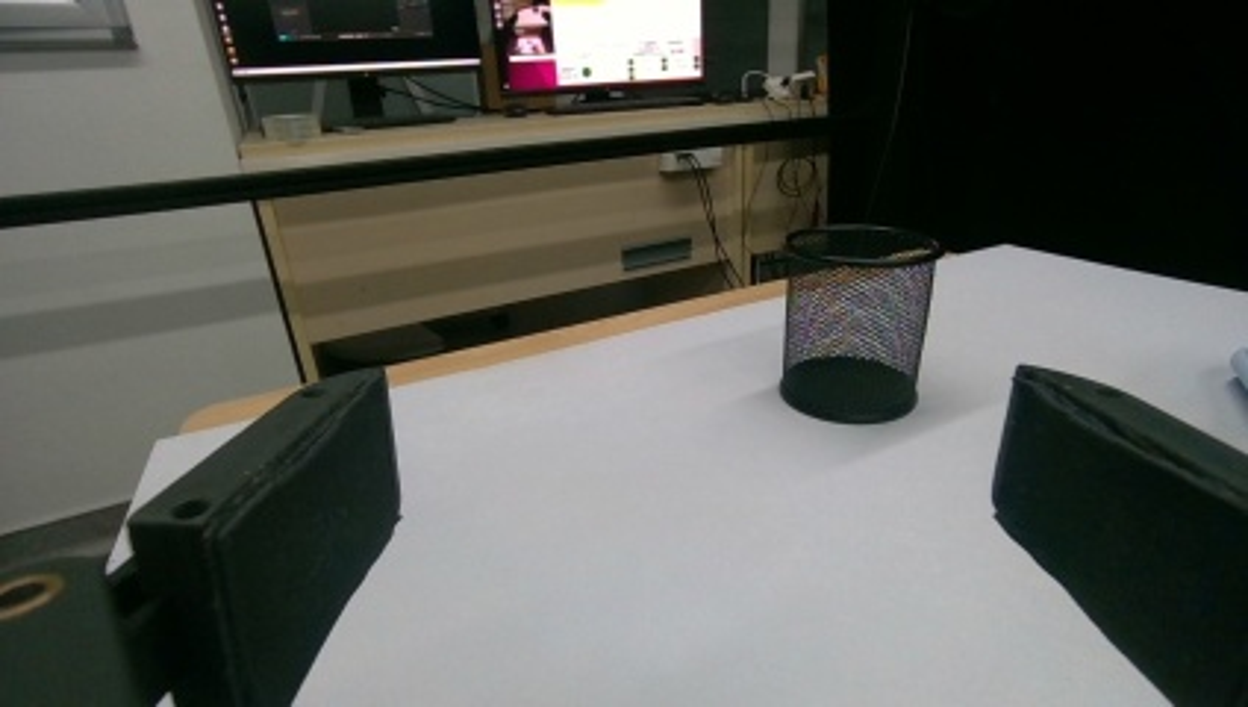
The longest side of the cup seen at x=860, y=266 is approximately 12.4 centimetres.
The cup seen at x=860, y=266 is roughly 7.5 centimetres across.
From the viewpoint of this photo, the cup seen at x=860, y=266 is 33.0 centimetres away.
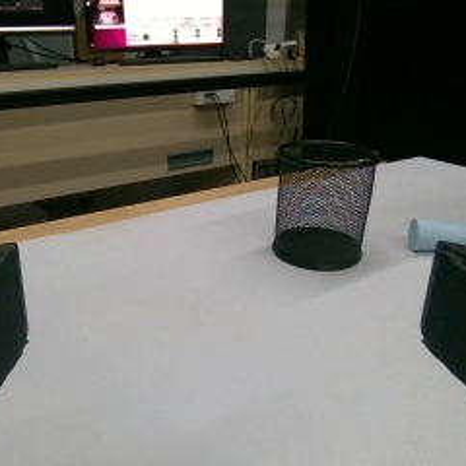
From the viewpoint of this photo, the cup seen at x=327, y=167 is 33.2 centimetres away.
